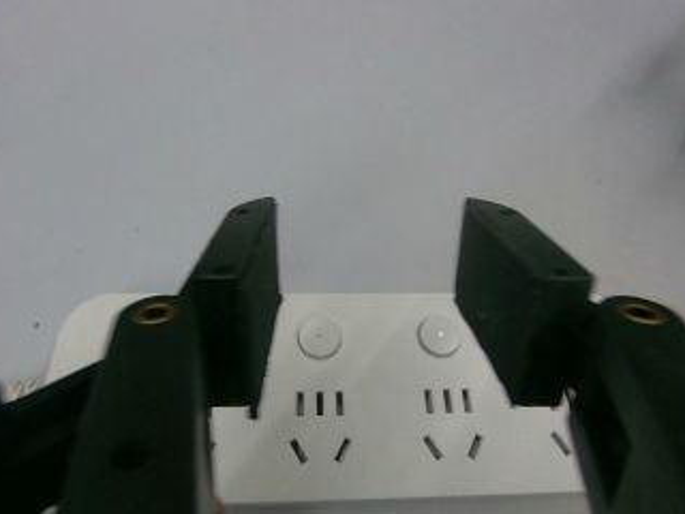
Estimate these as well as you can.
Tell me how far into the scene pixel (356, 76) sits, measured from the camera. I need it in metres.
About 0.268 m from the camera.
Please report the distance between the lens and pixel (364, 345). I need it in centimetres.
About 16.1 cm.
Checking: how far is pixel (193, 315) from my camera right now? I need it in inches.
Looks like 3.0 in.
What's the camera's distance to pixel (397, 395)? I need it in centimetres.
It's about 15.4 cm away.
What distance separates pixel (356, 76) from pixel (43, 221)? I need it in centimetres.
Around 17.9 cm.
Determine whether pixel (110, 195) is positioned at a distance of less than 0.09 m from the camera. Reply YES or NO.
NO.
